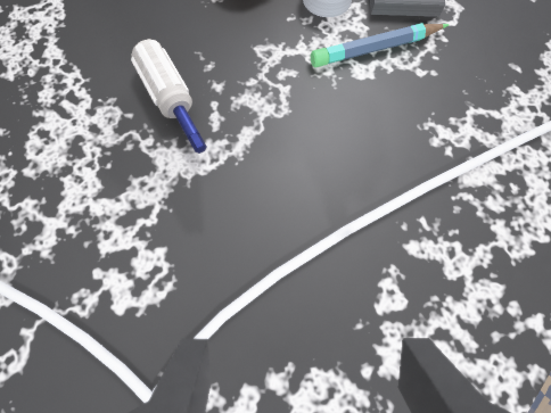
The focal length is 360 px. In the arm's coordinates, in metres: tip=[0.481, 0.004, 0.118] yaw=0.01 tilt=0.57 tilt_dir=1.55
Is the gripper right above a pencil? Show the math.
Pencil: at (372, 43)
Spot straight below the gripper: (289, 356)
Offset right in the picture ≈ 0.062 m
Offset up in the picture ≈ 0.196 m
Picture right, in the arm's axes = (cos(yaw), sin(yaw)) = (cos(0.01), sin(0.01)) = (1.000, 0.010)
Picture up, in the arm's axes = (-sin(yaw), cos(yaw)) = (-0.010, 1.000)
Move = offset right · picture right + offset up · picture up = 0.062 · (1.000, 0.010) + 0.196 · (-0.010, 1.000) = (0.060, 0.197) m
Goal = tip + move = (0.481, 0.004) + (0.060, 0.197) = (0.541, 0.201) m
Length of the move = √(0.060² + 0.197²) = 0.206 m
Lined up (within 0.02 m)? 0.206 ≥ 0.02, so no
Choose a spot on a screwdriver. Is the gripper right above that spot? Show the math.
Screwdriver: at (166, 88)
Spot straight below the gripper: (289, 356)
Offset right in the picture ≈ -0.070 m
Offset up in the picture ≈ 0.152 m
Picture right, in the arm's axes = (cos(yaw), sin(yaw)) = (cos(0.01), sin(0.01)) = (1.000, 0.010)
Picture up, in the arm's axes = (-sin(yaw), cos(yaw)) = (-0.010, 1.000)
Move = offset right · picture right + offset up · picture up = -0.070 · (1.000, 0.010) + 0.152 · (-0.010, 1.000) = (-0.072, 0.151) m
Goal = tip + move = (0.481, 0.004) + (-0.072, 0.151) = (0.409, 0.155) m
Length of the move = √((-0.072)² + 0.151²) = 0.167 m
Lined up (within 0.02 m)? 0.167 ≥ 0.02, so no
